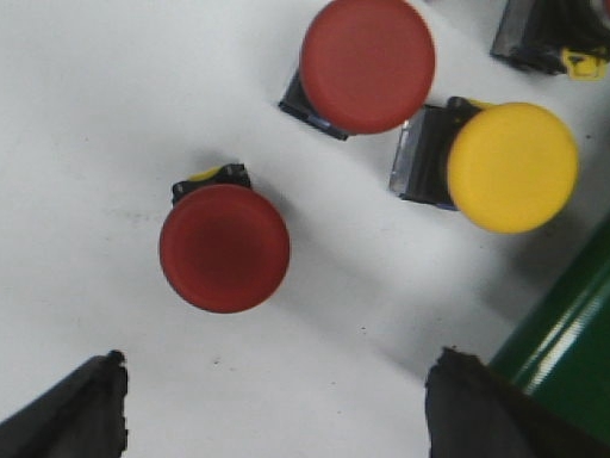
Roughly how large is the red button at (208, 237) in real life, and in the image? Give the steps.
Physical size ≈ 3.8 cm
Edges: (170, 212), (278, 284)
Apparent size = √((278 - 170)² + (284 - 212)²) = 130 px
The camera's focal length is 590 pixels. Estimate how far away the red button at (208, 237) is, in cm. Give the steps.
Depth = focal length × physical size / apparent size = 590 × 3.8 / 130 = 17.2 cm
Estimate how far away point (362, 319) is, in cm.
26.0
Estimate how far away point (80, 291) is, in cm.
24.7
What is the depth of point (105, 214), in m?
0.241
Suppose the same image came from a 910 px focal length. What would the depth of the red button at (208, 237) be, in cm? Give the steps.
Depth = focal length × physical size / apparent size = 910 × 3.8 / 130 = 26.6 cm
